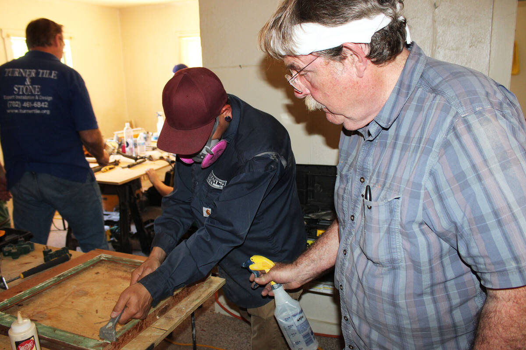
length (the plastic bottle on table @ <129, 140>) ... 0.184 m
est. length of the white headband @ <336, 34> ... 0.212 m
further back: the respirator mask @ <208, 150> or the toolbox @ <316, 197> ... the toolbox
